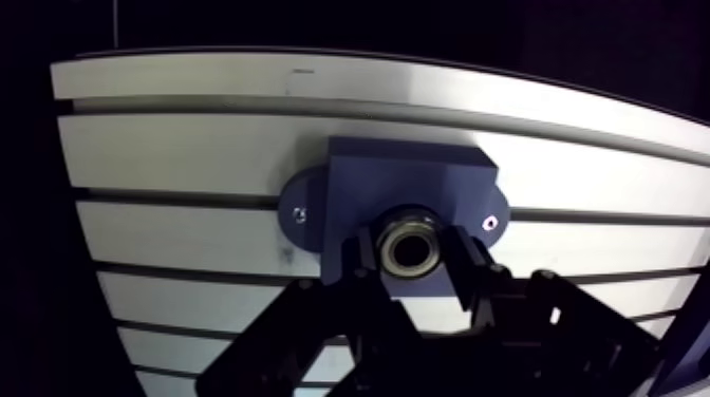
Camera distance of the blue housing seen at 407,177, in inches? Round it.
7 in

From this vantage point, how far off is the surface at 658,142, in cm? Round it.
19 cm

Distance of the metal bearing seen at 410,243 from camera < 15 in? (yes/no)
yes

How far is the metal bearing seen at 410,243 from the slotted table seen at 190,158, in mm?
111 mm

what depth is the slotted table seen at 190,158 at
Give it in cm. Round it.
19 cm

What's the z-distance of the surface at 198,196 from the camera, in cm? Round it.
20 cm

